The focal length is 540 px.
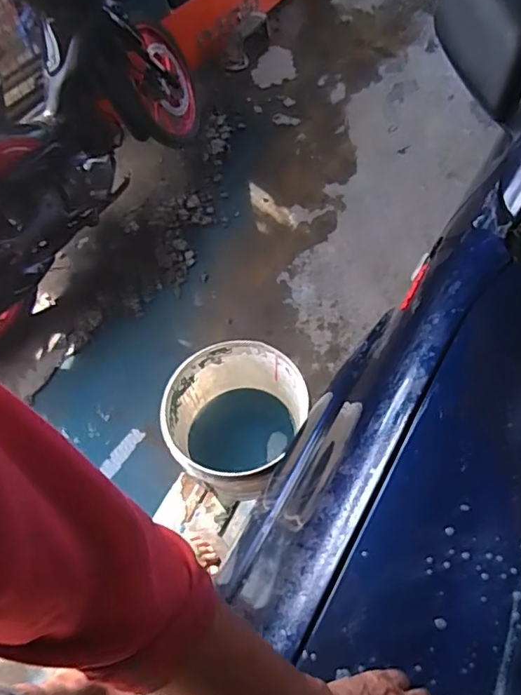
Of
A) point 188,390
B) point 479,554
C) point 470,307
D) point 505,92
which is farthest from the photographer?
point 188,390

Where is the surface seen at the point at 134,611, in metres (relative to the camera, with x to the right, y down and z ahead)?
(-0.078, 0.166, 0.342)

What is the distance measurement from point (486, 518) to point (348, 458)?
18.2cm

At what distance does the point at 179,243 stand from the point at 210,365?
1391mm

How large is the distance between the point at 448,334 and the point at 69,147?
2074 millimetres

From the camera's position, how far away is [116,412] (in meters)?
2.16

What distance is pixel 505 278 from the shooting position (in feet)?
2.29

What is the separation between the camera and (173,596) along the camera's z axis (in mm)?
352

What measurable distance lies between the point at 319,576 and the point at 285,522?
0.20 meters

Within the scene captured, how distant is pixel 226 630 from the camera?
37.3 cm

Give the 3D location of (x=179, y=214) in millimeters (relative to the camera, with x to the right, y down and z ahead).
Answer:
(-380, -637, 2643)

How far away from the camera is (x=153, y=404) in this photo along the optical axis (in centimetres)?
217.4

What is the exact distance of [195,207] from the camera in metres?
2.66

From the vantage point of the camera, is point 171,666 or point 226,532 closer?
point 171,666

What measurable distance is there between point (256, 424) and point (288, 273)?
1.20 meters

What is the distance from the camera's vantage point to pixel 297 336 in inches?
88.82

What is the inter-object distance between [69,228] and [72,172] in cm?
24.4

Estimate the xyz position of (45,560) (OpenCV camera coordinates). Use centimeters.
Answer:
(-10.6, 10.7, 27.7)

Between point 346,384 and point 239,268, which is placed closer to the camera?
point 346,384

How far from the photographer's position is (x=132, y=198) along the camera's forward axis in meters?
2.76

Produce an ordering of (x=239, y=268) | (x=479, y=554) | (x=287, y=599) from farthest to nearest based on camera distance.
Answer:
(x=239, y=268) > (x=287, y=599) > (x=479, y=554)

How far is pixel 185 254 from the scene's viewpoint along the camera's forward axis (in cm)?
251.1

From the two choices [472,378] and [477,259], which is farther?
[477,259]
